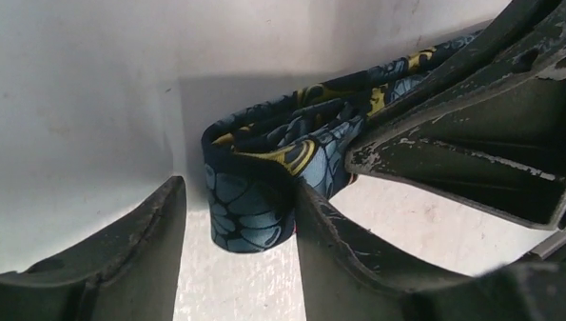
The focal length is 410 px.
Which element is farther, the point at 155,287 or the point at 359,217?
the point at 359,217

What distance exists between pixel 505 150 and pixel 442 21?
0.101 metres

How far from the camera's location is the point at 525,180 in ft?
0.521

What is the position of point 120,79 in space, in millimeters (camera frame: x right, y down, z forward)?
(-53, -26, 128)

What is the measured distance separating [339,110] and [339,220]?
0.275 ft

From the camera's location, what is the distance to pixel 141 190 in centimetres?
14.6

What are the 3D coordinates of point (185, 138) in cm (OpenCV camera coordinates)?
(-3.7, -0.8, 15.1)

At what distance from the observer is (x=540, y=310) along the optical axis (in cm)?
3.5

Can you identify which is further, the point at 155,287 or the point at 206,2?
the point at 206,2

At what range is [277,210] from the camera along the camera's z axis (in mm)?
145

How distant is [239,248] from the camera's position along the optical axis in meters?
0.147

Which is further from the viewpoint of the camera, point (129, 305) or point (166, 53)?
point (166, 53)

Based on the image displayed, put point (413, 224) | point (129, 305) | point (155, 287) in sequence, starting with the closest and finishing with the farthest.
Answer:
1. point (129, 305)
2. point (155, 287)
3. point (413, 224)

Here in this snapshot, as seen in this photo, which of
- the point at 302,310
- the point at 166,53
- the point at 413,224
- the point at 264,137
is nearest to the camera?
the point at 166,53

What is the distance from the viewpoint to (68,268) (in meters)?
0.070

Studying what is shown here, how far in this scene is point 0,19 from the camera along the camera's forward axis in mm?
103

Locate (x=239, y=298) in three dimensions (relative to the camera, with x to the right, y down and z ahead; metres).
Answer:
(-0.021, 0.066, 0.197)

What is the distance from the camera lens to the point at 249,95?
16.3 centimetres

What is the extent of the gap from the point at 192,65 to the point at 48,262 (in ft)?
0.287

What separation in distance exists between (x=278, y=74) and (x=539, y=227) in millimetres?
114

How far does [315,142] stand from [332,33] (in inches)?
2.16

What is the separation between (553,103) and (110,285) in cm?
14.5

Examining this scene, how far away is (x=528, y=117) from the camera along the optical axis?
0.147m
